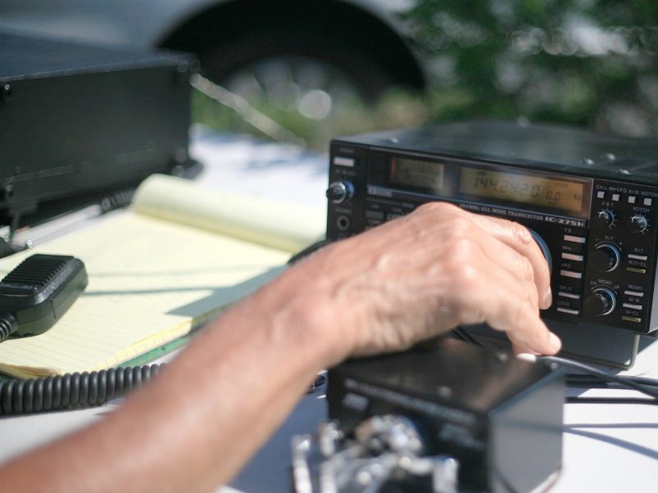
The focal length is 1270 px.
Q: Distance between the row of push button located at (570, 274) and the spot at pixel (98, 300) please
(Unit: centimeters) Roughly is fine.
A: 35 cm
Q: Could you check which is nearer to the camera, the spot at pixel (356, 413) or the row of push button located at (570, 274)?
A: the spot at pixel (356, 413)
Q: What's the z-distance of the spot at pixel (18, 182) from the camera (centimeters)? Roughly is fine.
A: 104 cm
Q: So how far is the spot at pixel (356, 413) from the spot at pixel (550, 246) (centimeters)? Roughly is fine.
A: 22 cm
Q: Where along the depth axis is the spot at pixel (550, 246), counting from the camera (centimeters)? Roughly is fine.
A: 86 cm
